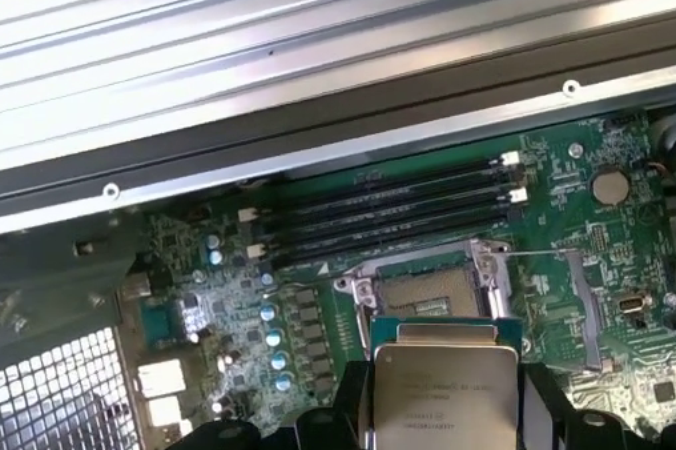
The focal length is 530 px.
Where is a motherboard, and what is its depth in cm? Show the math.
Location: (538, 228)
Edges: (201, 354), (674, 268)
Apparent span = sqrt((674 - 201)^2 + (354 - 268)^2) = 481 px
Actual span ≈ 28.2 cm
Depth = focal length * actual span / apparent span = 530 * 28.2 / 481 = 31.1 cm
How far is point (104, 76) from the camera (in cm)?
33.6
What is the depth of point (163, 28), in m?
0.334
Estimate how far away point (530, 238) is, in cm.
30.3
